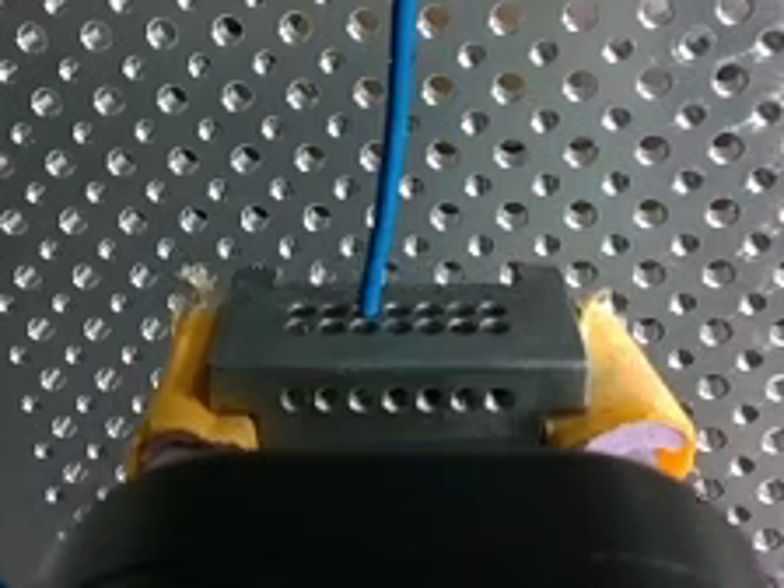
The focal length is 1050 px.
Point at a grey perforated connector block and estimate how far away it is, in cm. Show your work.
Location: (449, 372)
Opposite edges: (211, 357), (582, 357)
Apparent size = 582 - 211 = 371 px
True size ≈ 4.1 cm
Distance from the camera = focal length * true size / apparent size = 1050 * 4.1 / 371 = 11.6 cm
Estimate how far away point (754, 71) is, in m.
0.29
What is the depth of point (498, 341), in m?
0.12
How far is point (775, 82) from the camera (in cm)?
29.0
